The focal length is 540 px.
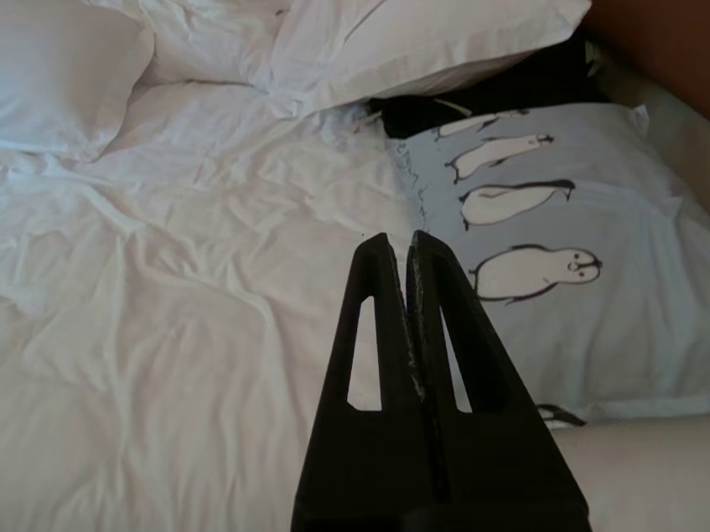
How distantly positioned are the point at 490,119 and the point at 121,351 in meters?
0.537

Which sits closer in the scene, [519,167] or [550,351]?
[550,351]

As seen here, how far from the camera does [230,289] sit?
66.3 cm

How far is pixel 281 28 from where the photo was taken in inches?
46.13

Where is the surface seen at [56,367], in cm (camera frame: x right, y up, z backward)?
(-31.3, -10.6, -56.7)

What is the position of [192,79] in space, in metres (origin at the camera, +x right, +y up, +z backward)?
(-0.364, 0.417, -1.210)

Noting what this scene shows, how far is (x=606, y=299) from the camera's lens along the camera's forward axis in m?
0.452

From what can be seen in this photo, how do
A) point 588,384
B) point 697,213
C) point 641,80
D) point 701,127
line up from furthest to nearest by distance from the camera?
point 641,80 > point 701,127 > point 697,213 > point 588,384

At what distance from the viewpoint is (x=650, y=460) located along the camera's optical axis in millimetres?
483

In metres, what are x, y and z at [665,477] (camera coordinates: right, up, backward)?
(0.276, -0.189, -0.468)

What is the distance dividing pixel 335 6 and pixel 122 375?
2.422 ft

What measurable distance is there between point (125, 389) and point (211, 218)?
1.024ft

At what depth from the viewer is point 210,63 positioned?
1.169m

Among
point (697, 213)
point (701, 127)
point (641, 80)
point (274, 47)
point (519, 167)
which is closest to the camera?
point (697, 213)

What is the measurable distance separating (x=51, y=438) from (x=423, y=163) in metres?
0.541

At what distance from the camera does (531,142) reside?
2.075ft

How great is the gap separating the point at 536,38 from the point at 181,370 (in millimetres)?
728

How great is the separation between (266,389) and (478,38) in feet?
2.161

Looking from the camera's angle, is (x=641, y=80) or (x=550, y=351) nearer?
(x=550, y=351)

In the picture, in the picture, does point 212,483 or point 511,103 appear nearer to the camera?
point 212,483

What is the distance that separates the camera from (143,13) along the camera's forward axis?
118.8cm

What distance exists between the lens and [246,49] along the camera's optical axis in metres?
1.148

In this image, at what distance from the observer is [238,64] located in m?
1.160
